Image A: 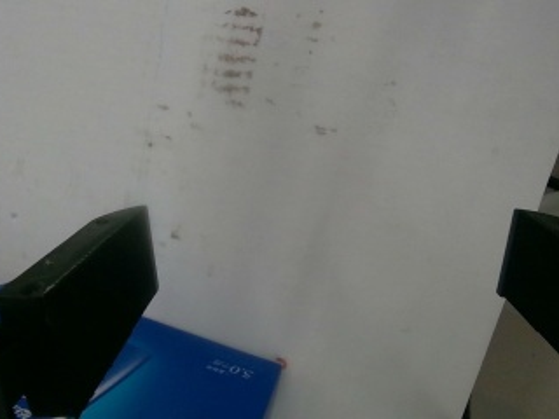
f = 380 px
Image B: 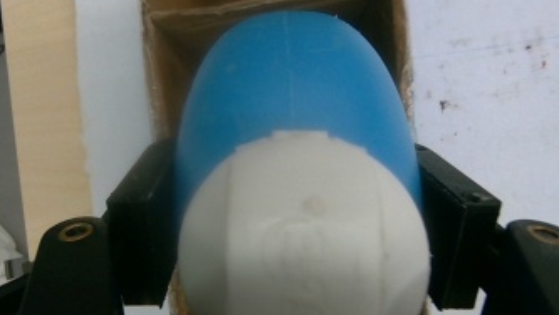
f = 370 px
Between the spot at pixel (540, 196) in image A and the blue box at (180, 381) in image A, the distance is 0.283 m.
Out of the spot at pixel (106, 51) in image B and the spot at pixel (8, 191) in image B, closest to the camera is the spot at pixel (106, 51) in image B.
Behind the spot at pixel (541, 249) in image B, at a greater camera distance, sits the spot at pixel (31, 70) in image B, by 0.261 m.
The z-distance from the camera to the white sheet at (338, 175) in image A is 0.282 m.
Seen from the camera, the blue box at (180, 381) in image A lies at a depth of 0.268 m.
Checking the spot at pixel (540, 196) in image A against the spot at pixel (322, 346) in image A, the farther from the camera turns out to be the spot at pixel (322, 346) in image A.
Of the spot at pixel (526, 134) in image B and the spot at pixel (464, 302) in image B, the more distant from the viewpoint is the spot at pixel (526, 134) in image B.
